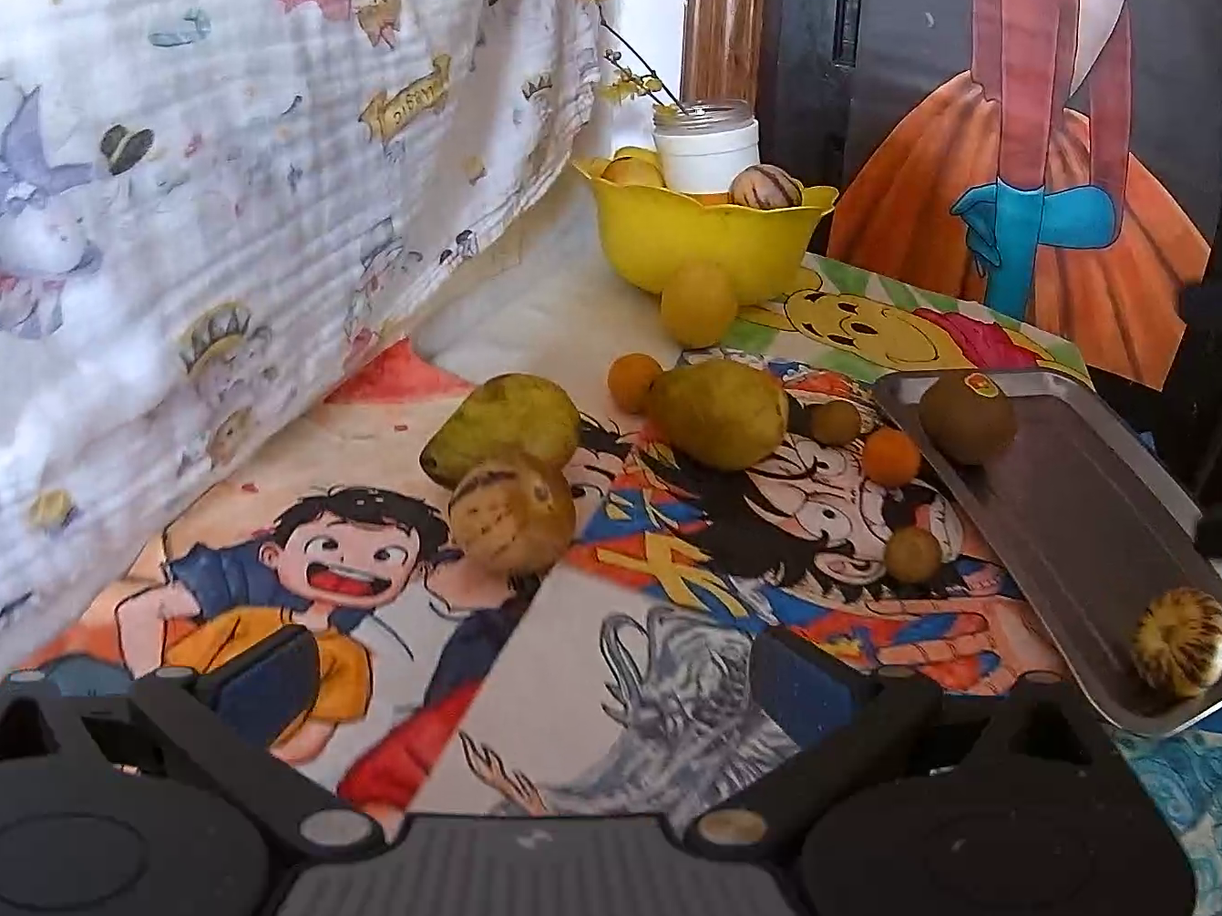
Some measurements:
### If the image's left-right axis were kept as is, which side of the yellow fruit at pixel [698, 305] would the striped brown-yellow melon fruit at pixel [510, 516] be on: left or right? Answer in JSON.
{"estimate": "left"}

### For the brown kiwi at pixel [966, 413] to be deleted by the crop, which half of the frame should be trimmed off, left or right? Answer in JSON.
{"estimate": "right"}

### Pulling the brown kiwi to centre it in the picture: is the leading edge its right or left side? Answer in JSON.
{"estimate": "left"}

### Suppose you tipped the photo onto its side so its top edge faced right. Which of the striped brown-yellow melon fruit at pixel [510, 516] or the yellow fruit at pixel [698, 305] would sit nearer the left edge? Answer in JSON.
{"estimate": "the striped brown-yellow melon fruit"}

### In a mirrored, selfie-style preview of this shot, which way from the striped brown-yellow melon fruit at pixel [510, 516] is the yellow fruit at pixel [698, 305]: right or left? Answer in JSON.
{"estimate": "left"}

### Would an on-camera flash light the striped brown-yellow melon fruit at pixel [510, 516] less strongly than the yellow fruit at pixel [698, 305]? Answer in JSON.
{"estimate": "no"}

